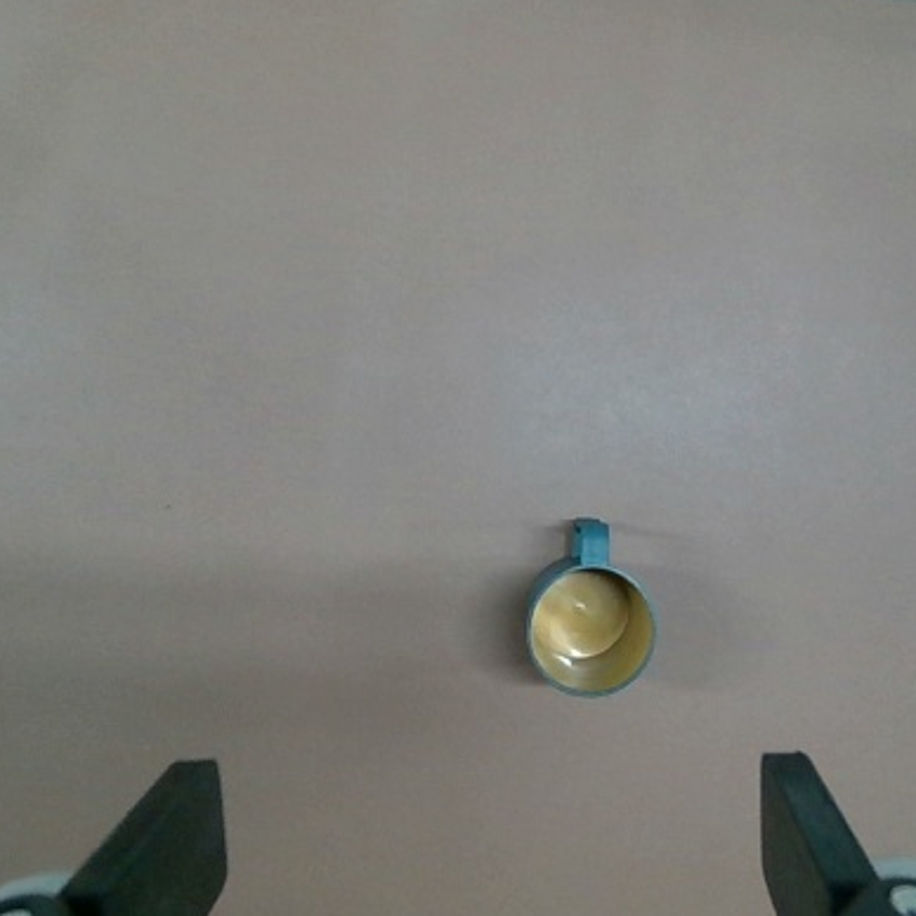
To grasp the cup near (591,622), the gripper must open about 8 centimetres.
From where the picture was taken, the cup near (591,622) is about 65 centimetres away.
